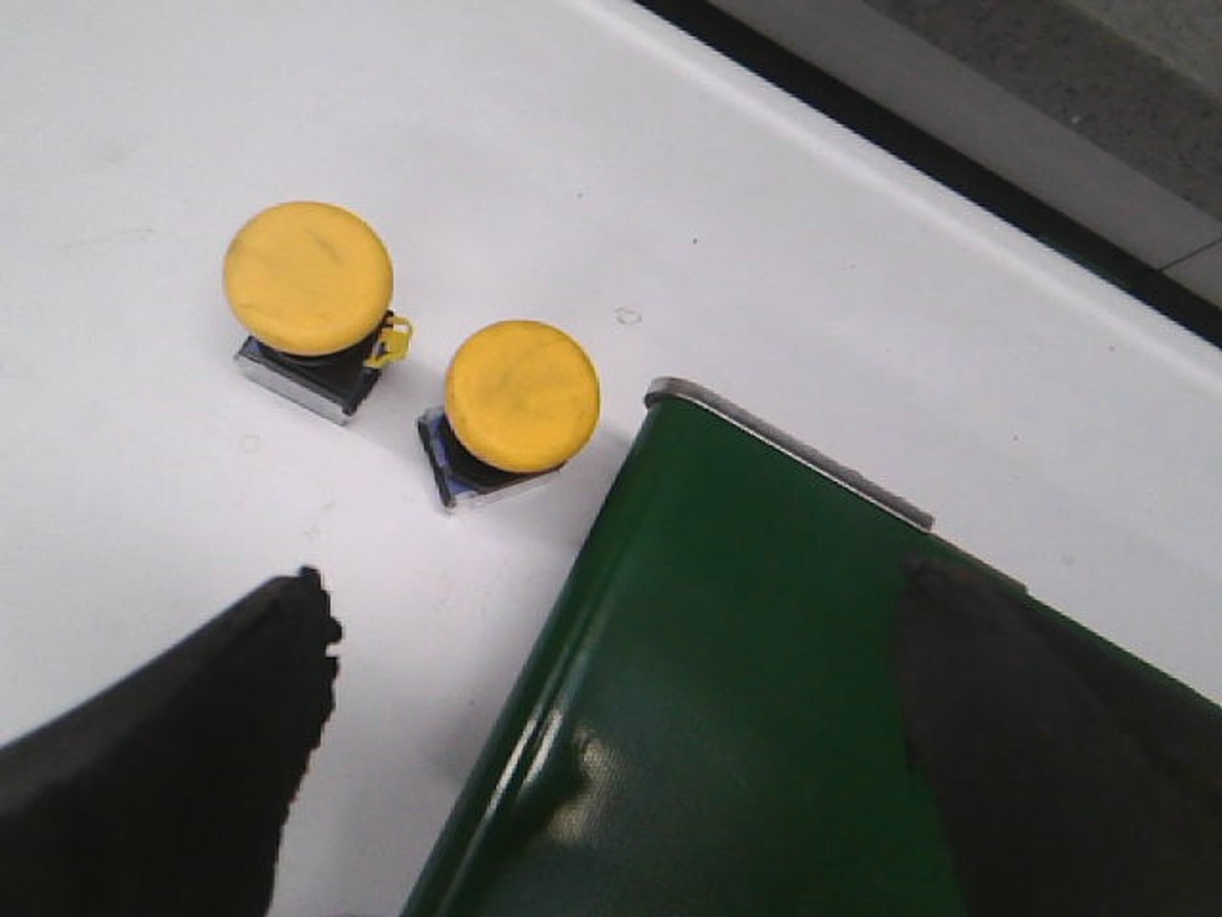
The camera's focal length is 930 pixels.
how far away is the yellow button at [520, 381] from the camera in this shot
[A] 10 cm
[B] 22 cm
=> B
To grasp the yellow button at [520, 381], what opening width is needed?
[A] 7 cm
[B] 4 cm
=> B
